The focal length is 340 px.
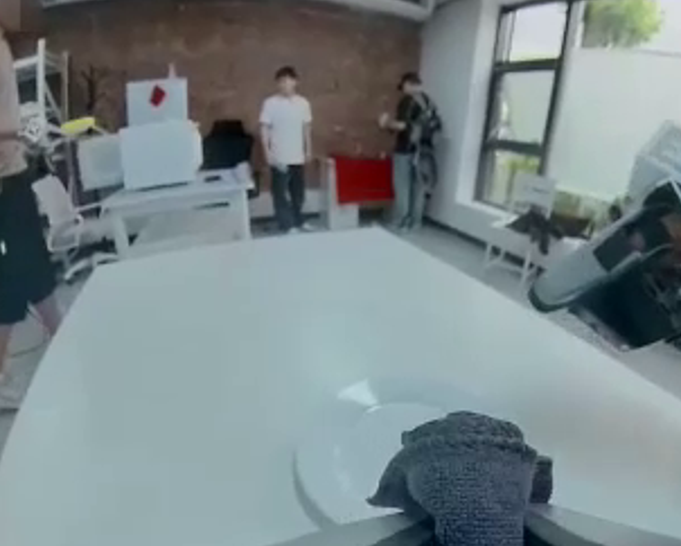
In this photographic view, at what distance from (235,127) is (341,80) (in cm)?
125.9

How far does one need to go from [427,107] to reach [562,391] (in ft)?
12.872

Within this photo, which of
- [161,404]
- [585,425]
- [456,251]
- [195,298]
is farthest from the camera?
[456,251]

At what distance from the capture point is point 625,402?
22.7 centimetres

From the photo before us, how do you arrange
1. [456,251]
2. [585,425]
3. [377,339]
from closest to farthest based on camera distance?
[585,425], [377,339], [456,251]

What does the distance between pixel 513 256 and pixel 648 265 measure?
309.0cm

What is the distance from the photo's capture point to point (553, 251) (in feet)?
7.983

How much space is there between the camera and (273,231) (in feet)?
12.684

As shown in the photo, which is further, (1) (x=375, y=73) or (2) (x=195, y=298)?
(1) (x=375, y=73)

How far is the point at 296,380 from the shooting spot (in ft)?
1.030

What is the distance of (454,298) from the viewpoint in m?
0.454

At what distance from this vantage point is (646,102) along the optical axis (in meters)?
1.765

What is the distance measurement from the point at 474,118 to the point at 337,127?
156.9 centimetres

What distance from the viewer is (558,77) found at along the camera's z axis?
2.443 m

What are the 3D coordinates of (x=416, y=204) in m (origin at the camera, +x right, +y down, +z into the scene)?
(0.840, -0.818, 3.972)

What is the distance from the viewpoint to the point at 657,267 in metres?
0.165

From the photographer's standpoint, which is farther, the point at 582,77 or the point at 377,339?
the point at 582,77

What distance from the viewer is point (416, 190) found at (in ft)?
12.862

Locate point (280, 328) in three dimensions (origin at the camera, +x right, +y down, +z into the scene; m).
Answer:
(-0.069, 0.061, 0.400)

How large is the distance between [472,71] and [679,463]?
3925mm

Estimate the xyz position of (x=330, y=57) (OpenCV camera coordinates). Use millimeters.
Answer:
(-242, -2387, 3756)

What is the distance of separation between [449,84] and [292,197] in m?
2.086

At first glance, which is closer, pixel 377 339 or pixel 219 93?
pixel 377 339
